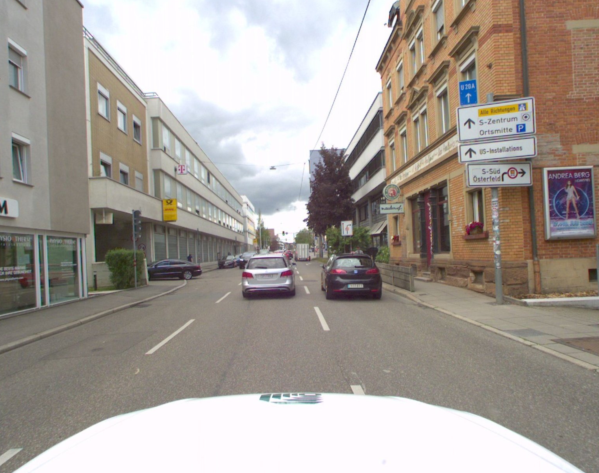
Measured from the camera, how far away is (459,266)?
1280 centimetres

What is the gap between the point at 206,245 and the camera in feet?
156

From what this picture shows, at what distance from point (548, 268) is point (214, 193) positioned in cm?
4405

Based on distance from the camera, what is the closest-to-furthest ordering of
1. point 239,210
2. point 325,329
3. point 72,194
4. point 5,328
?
point 325,329 → point 5,328 → point 72,194 → point 239,210

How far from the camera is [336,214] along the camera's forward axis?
3785cm

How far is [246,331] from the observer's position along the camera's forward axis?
727cm

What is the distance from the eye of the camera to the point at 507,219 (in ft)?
33.6

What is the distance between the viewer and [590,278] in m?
10.7

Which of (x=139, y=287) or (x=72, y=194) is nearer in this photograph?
(x=72, y=194)

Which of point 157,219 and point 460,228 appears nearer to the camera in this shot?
point 460,228

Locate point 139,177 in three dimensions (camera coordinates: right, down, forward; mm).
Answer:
(-11397, -4081, 26633)

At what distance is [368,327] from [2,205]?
1028 cm

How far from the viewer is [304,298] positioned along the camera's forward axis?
1240 centimetres

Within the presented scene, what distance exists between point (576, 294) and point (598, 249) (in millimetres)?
1221

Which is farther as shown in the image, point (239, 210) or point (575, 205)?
point (239, 210)

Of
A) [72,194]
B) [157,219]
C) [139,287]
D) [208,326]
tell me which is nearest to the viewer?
[208,326]

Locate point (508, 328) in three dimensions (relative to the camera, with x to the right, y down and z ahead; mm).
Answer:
(3831, 1674, 7079)

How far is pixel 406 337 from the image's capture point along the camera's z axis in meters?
6.59

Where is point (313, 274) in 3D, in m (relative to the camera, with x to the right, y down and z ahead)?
(0.83, 2.38, 23.61)

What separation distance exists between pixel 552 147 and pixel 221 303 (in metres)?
10.2

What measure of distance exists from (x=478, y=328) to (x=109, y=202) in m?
18.6

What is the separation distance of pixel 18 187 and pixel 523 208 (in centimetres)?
1427

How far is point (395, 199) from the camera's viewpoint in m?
18.6
